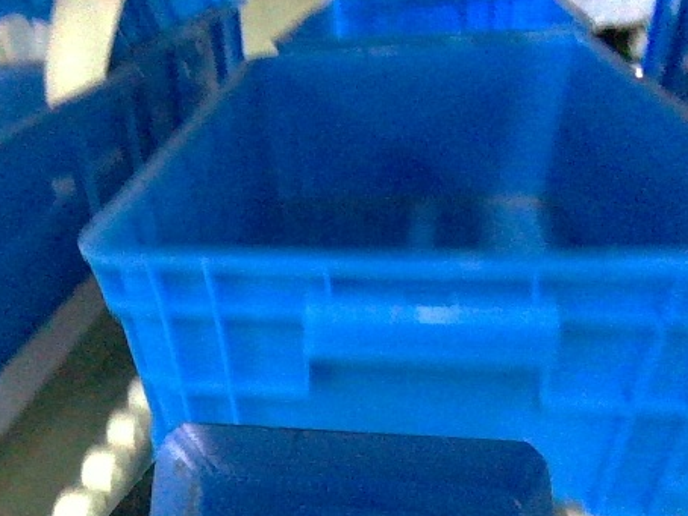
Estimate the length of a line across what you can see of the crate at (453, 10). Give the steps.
True span ≈ 32.4 cm
Opposite edges: (300, 21), (568, 2)
Span in pixels = √((568 − 300)² + (21 − 2)²) = 269 px
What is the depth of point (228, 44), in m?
0.928
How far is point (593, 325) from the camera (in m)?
0.254
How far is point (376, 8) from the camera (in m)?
0.946
